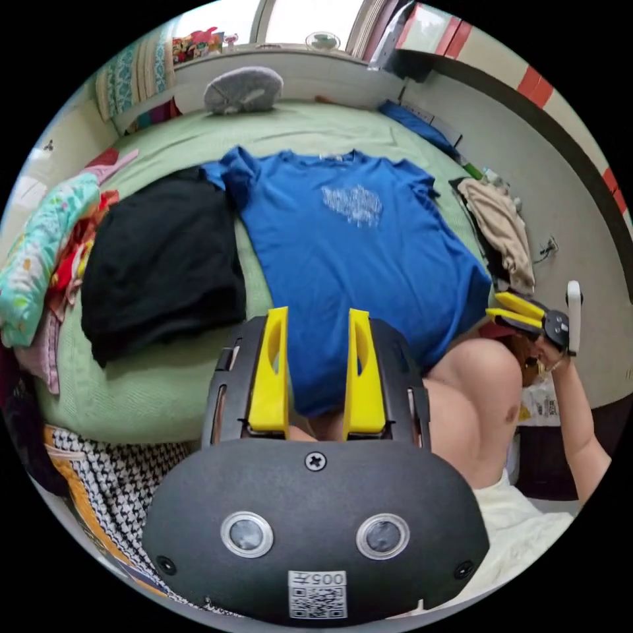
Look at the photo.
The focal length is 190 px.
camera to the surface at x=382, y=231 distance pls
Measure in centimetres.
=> I'd estimate 36.0 cm.
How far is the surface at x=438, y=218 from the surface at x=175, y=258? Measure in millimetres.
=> Just about 607 mm.
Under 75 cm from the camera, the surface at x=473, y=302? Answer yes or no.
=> yes
